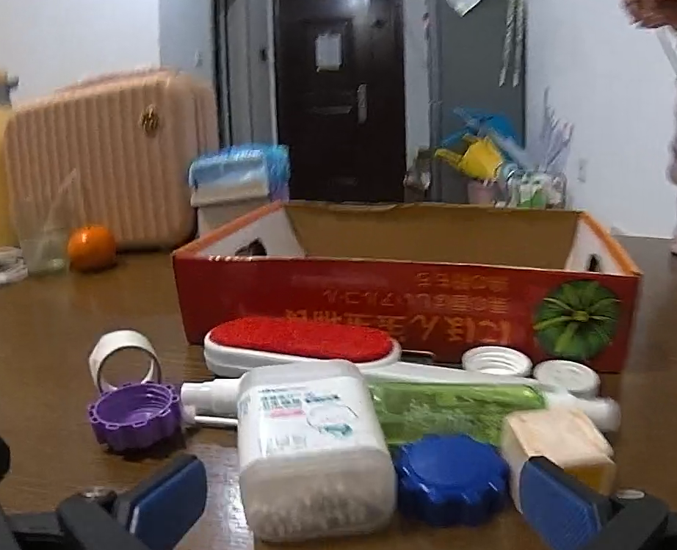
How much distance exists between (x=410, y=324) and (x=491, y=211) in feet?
0.770

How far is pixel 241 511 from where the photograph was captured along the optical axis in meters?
0.230

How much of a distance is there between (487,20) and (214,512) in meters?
3.229

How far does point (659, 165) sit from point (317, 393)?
4.312ft

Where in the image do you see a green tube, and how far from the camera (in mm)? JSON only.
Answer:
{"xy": [453, 409], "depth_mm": 261}

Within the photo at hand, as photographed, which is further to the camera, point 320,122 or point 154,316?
point 320,122

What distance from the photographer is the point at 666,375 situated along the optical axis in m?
0.328

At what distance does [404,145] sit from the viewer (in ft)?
15.984

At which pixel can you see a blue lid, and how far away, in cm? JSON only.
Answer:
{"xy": [453, 479], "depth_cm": 21.9}

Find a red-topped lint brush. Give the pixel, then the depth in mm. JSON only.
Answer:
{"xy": [306, 344], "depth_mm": 334}

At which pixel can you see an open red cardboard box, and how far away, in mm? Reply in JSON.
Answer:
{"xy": [407, 310], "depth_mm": 360}

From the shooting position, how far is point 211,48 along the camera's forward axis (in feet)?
11.501

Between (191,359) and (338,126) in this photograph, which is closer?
(191,359)

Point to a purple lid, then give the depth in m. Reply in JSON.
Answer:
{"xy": [135, 415], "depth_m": 0.283}

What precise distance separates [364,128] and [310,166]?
61.4 centimetres

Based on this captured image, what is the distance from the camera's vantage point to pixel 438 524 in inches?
8.43

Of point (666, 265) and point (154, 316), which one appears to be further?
point (666, 265)

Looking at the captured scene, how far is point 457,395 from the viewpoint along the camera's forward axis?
0.267 metres

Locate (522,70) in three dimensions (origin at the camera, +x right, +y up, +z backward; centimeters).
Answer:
(105.7, 123.0, -293.6)

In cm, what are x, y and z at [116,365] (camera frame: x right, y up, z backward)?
(-16.7, -6.4, -38.3)

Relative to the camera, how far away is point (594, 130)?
174.3 cm

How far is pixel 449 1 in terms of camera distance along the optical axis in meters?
2.879

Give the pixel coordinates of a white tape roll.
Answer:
(121, 357)
